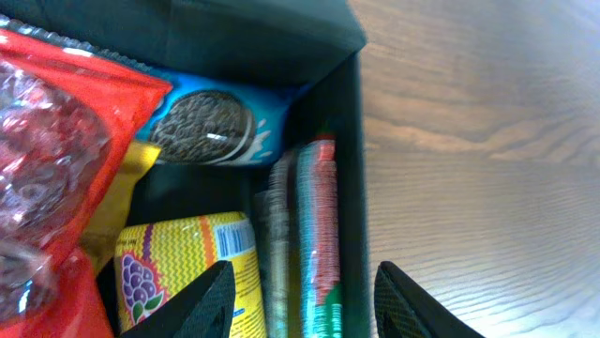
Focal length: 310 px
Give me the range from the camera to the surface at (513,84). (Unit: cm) 33.7 cm
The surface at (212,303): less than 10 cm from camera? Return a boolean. True
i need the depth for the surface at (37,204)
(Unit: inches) 3.5 in
